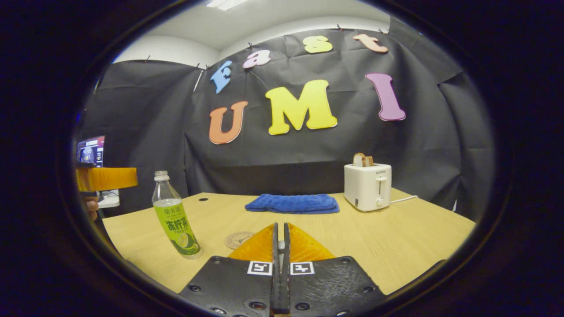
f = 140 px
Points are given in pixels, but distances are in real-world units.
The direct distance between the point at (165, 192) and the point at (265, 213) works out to 37.8 centimetres.
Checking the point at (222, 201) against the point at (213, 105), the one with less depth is the point at (222, 201).
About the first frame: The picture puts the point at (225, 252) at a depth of 23.1 centimetres.
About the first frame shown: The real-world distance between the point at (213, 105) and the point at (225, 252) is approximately 104.0 centimetres.
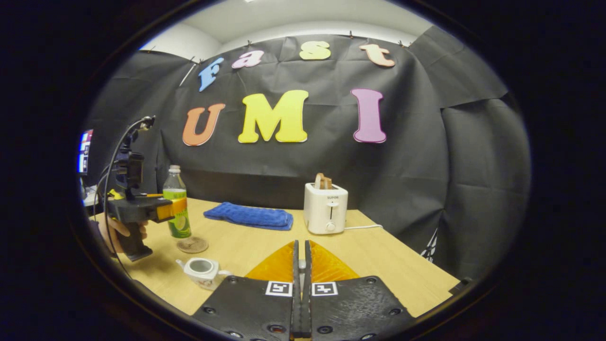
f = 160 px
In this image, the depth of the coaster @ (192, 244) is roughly 28.7 centimetres.
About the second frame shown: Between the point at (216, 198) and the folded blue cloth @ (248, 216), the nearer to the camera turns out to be the folded blue cloth @ (248, 216).
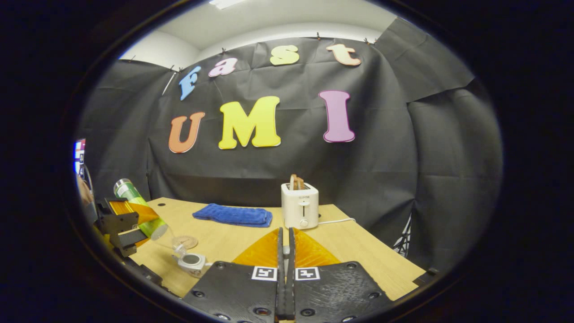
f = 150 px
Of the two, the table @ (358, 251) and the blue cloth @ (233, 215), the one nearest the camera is the table.
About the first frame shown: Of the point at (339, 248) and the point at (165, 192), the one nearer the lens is the point at (165, 192).
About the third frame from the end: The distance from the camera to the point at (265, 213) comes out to 49.3 centimetres.
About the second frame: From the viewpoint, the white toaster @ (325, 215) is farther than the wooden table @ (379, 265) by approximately 19.1 centimetres.
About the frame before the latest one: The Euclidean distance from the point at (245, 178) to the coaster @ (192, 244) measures 45.3 centimetres.
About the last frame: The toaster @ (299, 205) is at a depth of 45.7 centimetres.
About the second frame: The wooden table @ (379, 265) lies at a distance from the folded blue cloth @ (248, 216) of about 48.8 centimetres.
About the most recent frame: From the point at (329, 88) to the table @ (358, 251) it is 79.4 centimetres.
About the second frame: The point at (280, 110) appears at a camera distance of 68.5 centimetres.
